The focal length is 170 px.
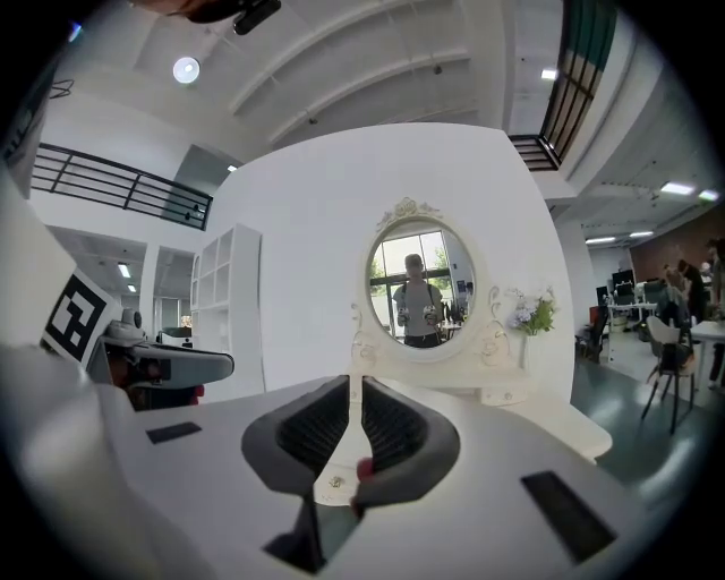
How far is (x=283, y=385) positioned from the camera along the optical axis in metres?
0.940

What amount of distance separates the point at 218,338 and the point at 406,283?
5.955ft

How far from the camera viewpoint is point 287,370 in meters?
0.932

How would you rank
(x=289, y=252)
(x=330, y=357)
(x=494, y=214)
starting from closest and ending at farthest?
(x=494, y=214) → (x=330, y=357) → (x=289, y=252)

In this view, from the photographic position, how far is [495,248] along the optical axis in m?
0.565

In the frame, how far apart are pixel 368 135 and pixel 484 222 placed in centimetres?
93.2

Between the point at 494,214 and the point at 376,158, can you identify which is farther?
the point at 376,158

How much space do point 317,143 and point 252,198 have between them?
827 millimetres

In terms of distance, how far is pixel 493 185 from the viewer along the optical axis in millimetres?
582

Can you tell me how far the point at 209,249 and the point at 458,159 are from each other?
206.1 centimetres

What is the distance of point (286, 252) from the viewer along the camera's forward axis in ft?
3.400

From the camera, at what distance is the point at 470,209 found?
2.017 ft

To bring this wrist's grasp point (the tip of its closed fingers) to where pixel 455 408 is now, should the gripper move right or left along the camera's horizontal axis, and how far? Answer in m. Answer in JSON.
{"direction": "right", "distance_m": 0.334}

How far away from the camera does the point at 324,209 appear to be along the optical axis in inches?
36.97

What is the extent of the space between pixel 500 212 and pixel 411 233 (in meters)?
0.403

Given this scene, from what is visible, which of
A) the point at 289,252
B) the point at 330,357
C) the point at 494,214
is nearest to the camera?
the point at 494,214

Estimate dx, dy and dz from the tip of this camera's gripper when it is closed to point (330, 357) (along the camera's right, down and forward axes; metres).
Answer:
(-0.134, 0.272, 0.700)

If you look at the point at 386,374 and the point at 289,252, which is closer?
the point at 386,374

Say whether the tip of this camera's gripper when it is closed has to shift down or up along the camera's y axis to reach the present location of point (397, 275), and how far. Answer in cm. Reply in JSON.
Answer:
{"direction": "up", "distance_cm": 12.2}

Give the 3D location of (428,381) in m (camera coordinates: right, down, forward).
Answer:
(0.277, 0.355, 0.605)

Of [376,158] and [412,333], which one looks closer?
[412,333]

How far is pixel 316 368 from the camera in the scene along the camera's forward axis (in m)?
0.834

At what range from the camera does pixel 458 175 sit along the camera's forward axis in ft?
2.121

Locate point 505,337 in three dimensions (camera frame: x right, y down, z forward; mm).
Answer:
(554, 172, 518)

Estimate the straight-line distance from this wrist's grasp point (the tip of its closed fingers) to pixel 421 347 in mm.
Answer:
634

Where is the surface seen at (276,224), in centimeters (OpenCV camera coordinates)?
(-59.6, -48.7, 113.3)

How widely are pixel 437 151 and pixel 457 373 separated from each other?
105.7 centimetres
